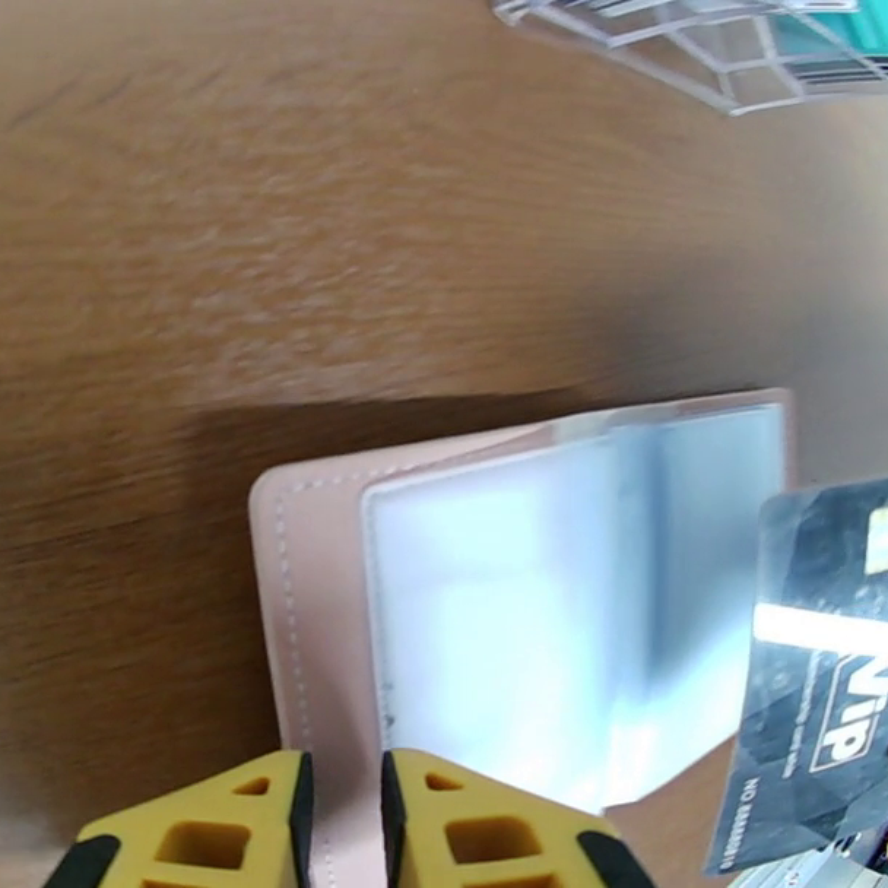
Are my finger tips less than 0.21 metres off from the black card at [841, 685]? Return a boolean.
True
